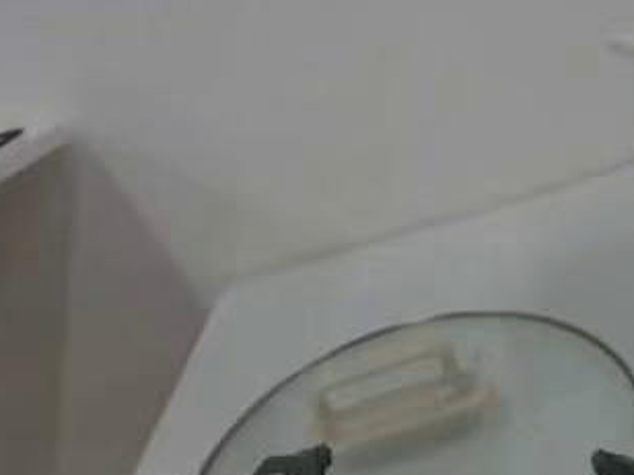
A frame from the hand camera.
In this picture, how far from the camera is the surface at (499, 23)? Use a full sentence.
The estimated depth of the surface at (499, 23) from the camera is 61.7 cm.
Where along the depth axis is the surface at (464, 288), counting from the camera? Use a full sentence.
Looking through the camera, the surface at (464, 288) is about 54.6 cm away.
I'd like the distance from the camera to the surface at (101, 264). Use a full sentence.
As far as I can tell, the surface at (101, 264) is 75.3 cm from the camera.
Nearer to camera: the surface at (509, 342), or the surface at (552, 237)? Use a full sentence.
Of the surface at (509, 342) and the surface at (552, 237), nearest the camera position is the surface at (509, 342).
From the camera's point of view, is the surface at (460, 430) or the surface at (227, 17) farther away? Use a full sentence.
For the surface at (227, 17) versus the surface at (460, 430), the deeper object is the surface at (227, 17).
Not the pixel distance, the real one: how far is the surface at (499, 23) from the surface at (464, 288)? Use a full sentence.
The surface at (499, 23) and the surface at (464, 288) sit about 25.2 cm from each other.
